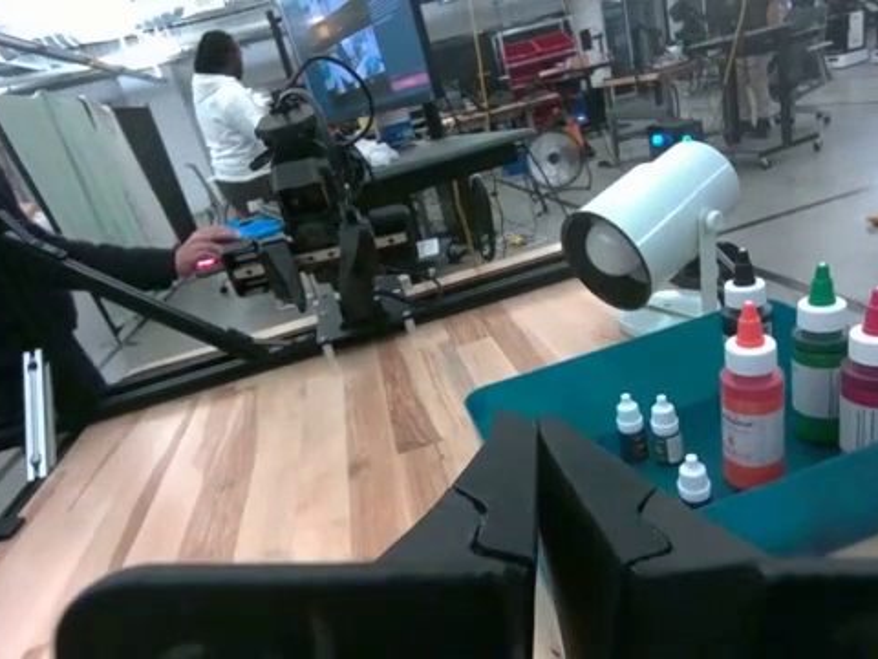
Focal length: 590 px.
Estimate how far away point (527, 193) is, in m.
4.044
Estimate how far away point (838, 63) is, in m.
4.073
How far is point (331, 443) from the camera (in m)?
0.551
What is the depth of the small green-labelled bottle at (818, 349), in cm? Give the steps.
True size ≈ 11.4 cm
Opposite edges: (809, 439), (828, 266)
Apparent size = √((828 − 809)² + (439 − 266)²) = 174 px
Depth = focal length × true size / apparent size = 590 × 11.4 / 174 = 38.7 cm
